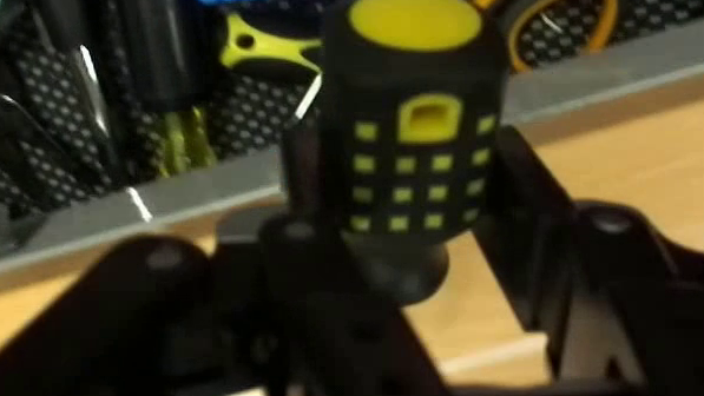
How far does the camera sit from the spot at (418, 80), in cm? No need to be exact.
14 centimetres
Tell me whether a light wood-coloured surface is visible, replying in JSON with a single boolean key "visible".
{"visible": true}
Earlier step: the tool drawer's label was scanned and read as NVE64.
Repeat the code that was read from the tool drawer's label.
The tool drawer's label was read as NVE64.
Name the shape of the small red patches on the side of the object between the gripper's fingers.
The small patches are yellow rather than red, and they are roughly square.
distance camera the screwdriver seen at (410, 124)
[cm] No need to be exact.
14 centimetres
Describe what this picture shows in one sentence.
A black gripper holds a stubby black-and-yellow handled tool above a light wood-coloured surface, with other tools lying on a dark patterned liner behind a grey edge.
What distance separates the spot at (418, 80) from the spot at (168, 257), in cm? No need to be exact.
5 centimetres
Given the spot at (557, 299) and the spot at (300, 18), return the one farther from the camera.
The spot at (300, 18)
